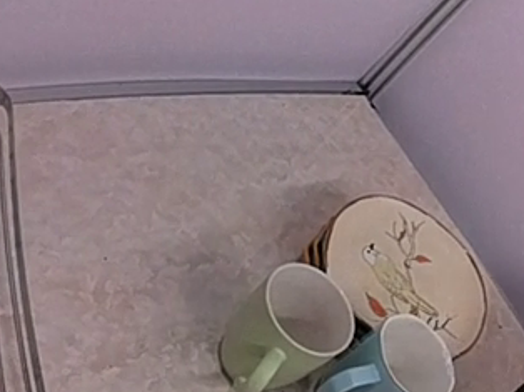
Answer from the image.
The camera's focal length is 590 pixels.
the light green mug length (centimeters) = 11.7
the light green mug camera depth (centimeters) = 49.0
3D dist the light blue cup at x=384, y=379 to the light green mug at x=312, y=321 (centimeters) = 8.1
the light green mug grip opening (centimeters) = 7.5
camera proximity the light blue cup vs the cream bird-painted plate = light blue cup
